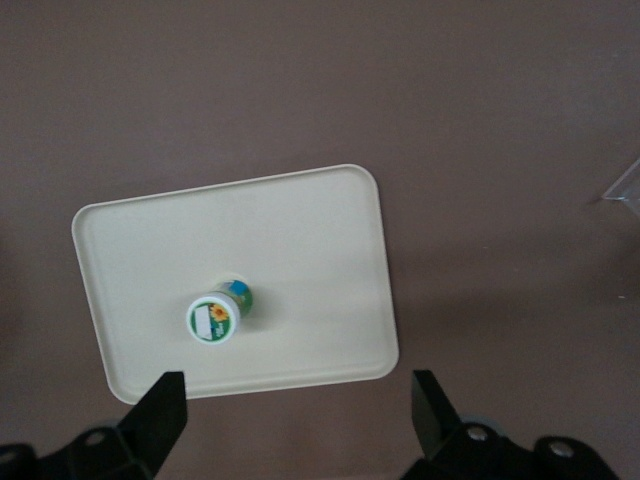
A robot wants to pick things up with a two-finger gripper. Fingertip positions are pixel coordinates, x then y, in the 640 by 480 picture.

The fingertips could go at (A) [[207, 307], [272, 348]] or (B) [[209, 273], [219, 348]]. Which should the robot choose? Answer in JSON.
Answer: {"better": "B", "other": "finger_hits_object"}

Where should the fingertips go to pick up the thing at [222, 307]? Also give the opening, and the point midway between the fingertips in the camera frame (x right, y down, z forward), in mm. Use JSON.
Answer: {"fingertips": [[197, 287], [244, 334]], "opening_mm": 76, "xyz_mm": [-119, 81, 441]}

